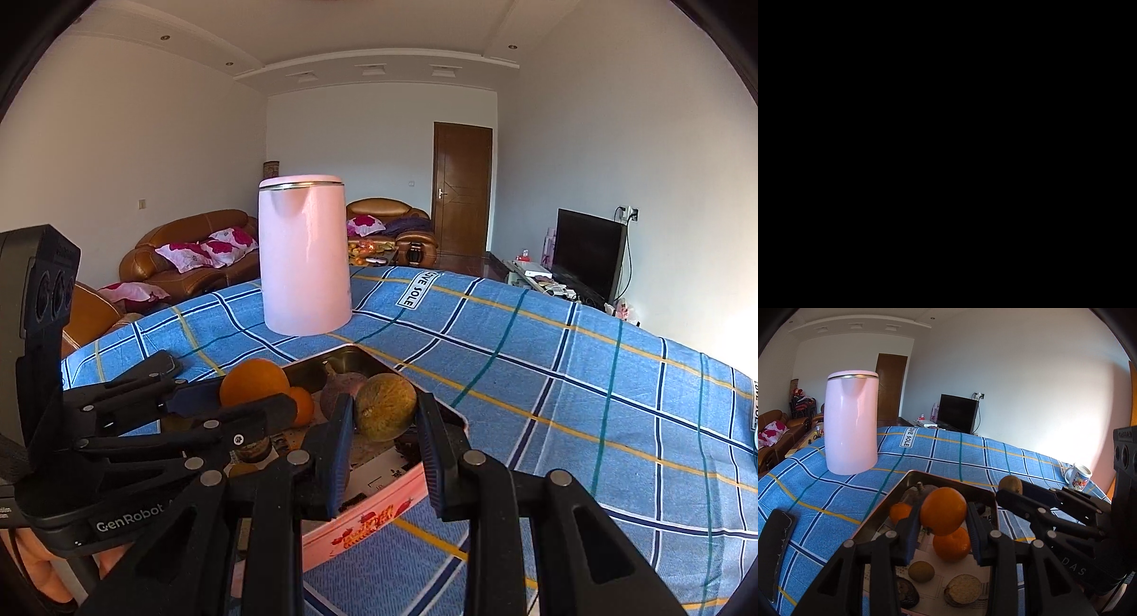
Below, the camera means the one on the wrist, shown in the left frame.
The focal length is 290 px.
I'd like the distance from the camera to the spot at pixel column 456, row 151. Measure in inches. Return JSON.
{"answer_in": 143.5}

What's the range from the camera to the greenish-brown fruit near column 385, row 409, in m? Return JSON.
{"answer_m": 0.109}

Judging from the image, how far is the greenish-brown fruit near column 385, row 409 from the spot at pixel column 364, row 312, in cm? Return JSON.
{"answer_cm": 35.4}

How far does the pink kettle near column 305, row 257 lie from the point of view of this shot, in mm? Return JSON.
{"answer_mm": 358}

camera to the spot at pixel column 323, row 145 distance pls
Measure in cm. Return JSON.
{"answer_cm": 366.5}

